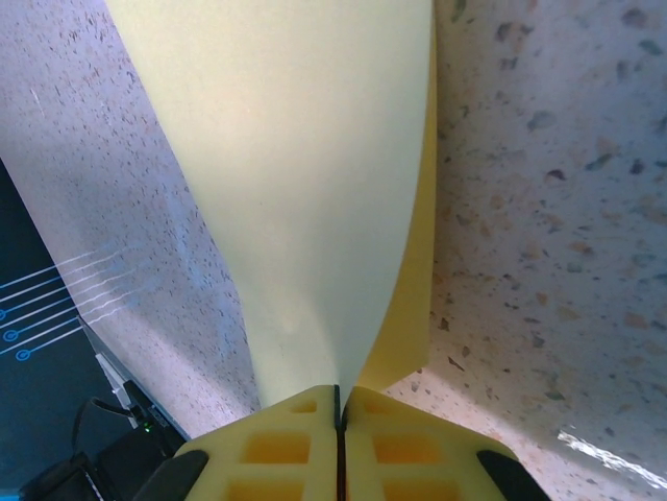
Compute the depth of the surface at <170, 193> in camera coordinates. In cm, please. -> I'd say 16.7 centimetres.
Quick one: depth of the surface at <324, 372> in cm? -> It's roughly 13.2 centimetres from the lens.
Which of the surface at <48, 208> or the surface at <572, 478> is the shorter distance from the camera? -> That would be the surface at <572, 478>.
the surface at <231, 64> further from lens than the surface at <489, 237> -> yep
